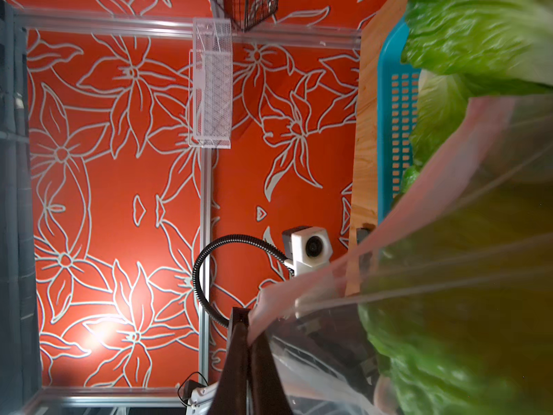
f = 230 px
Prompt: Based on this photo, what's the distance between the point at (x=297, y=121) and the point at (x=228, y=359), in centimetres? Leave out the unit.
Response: 70.4

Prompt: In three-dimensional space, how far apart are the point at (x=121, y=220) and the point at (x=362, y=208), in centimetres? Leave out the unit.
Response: 69.2

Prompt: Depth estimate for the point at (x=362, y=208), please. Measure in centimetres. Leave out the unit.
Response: 64.1

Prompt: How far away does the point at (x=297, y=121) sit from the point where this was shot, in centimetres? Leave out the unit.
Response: 71.1

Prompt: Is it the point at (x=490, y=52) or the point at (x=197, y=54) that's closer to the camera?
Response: point at (x=490, y=52)

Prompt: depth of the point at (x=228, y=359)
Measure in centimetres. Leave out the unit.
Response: 7.3

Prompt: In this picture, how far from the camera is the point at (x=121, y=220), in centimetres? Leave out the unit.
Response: 65.6

